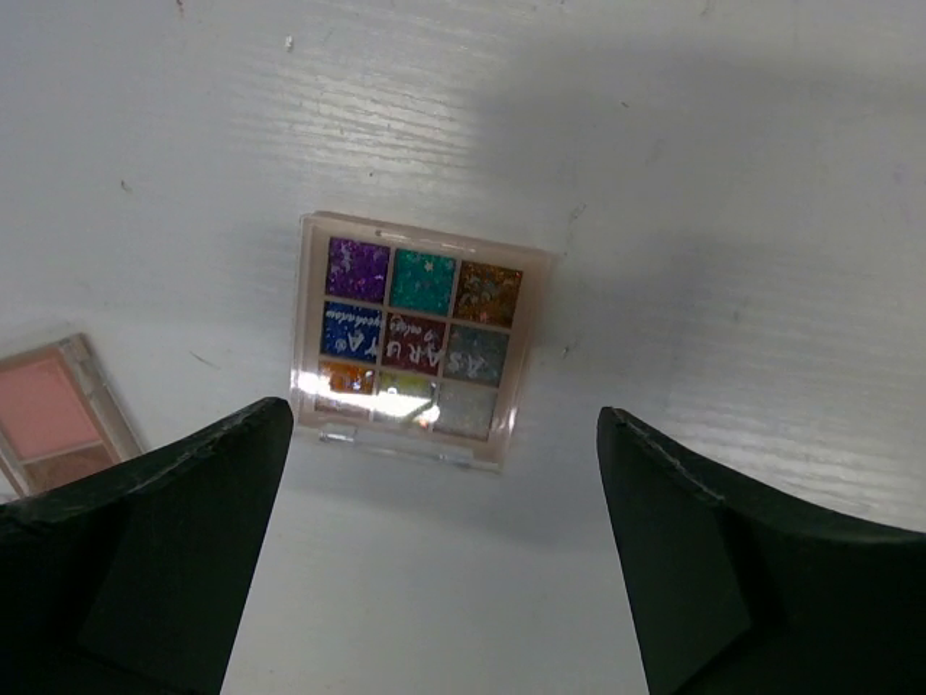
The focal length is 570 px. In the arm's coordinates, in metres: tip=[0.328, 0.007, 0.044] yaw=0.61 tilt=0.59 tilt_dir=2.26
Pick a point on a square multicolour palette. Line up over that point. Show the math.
Square multicolour palette: at (421, 340)
Where the gripper would land: (449, 378)
Gap right in the picture ≈ -0.009 m
Gap up in the picture ≈ 0.012 m
Picture right, in the arm's axes = (cos(yaw), sin(yaw)) = (cos(0.61), sin(0.61)) = (0.820, 0.573)
Picture up, in the arm's axes = (-sin(yaw), cos(yaw)) = (-0.573, 0.820)
Move = gap right × picture right + gap up × picture up = -0.009 × (0.820, 0.573) + 0.012 × (-0.573, 0.820) = (-0.014, 0.005) m
Target = tip + move = (0.328, 0.007) + (-0.014, 0.005) = (0.314, 0.012) m
Distance to move = √((-0.014)² + 0.005²) = 0.015 m
Lined up before moving (within 0.02 m)? 0.015 < 0.02, so yes
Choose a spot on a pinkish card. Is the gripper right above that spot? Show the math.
Pinkish card: at (51, 413)
Where the gripper would land: (449, 378)
Gap right in the picture ≈ -0.134 m
Gap up in the picture ≈ -0.015 m
Picture right, in the arm's axes = (cos(yaw), sin(yaw)) = (cos(0.61), sin(0.61)) = (0.820, 0.573)
Picture up, in the arm's axes = (-sin(yaw), cos(yaw)) = (-0.573, 0.820)
Move = gap right × picture right + gap up × picture up = -0.134 × (0.820, 0.573) + (-0.015) × (-0.573, 0.820) = (-0.101, -0.089) m
Target = tip + move = (0.328, 0.007) + (-0.101, -0.089) = (0.227, -0.082) m
Distance to move = √((-0.101)² + (-0.089)²) = 0.135 m
Lined up (within 0.02 m)? 0.135 ≥ 0.02, so no
